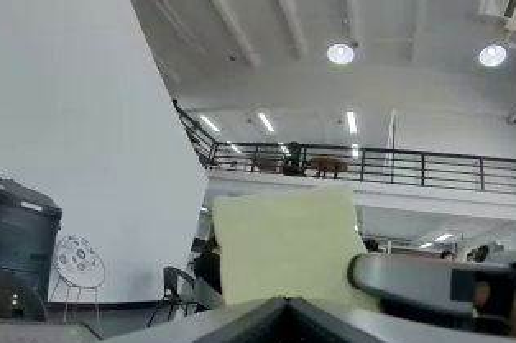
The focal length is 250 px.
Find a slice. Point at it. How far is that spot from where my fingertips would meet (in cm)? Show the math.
Where the fingertips would meet: pixel (294, 292), depth ≈ 11.0 cm
Slice: pixel (286, 246), depth ≈ 16.2 cm
Forward = object depth − fingertip depth = 16.2 − 11.0 = 5.2 cm
Right of the fingertips ≈ -0.1 cm
Down from the fingertips ≈ -0.8 cm
Total distance = √(forward² + right² + down²) = √(5.2² + (-0.1)² + (-0.8)²) = 5.3 cm
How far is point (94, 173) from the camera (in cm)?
213.0
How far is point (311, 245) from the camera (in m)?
0.163
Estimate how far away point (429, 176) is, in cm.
489.4
